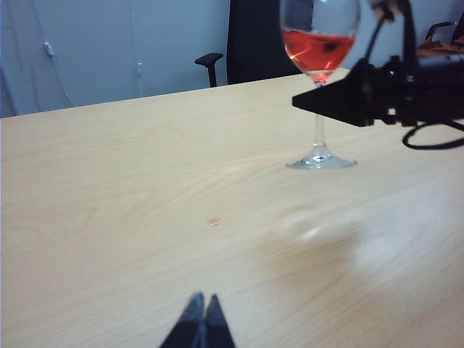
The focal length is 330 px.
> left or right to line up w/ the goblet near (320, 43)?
right
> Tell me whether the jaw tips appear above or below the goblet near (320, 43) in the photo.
below
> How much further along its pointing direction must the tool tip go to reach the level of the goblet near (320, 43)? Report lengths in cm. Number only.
26.1
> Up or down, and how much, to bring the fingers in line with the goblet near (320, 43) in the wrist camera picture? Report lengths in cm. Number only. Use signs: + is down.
-3.7
